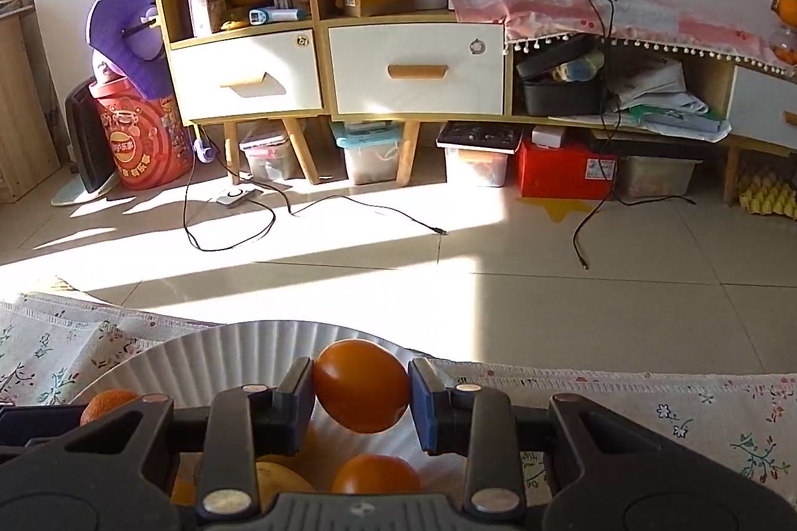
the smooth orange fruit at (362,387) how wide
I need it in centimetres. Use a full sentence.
Side to side, the width of the smooth orange fruit at (362,387) is about 3.1 cm.

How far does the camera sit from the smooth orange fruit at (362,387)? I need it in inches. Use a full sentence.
In camera coordinates, the smooth orange fruit at (362,387) has a depth of 5.0 in.

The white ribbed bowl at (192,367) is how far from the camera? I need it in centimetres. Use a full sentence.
In this image, the depth of the white ribbed bowl at (192,367) is roughly 20.2 cm.

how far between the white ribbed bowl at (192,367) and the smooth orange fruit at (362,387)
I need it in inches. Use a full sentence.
The estimated distance from the smooth orange fruit at (362,387) to the white ribbed bowl at (192,367) is 4.3 in.

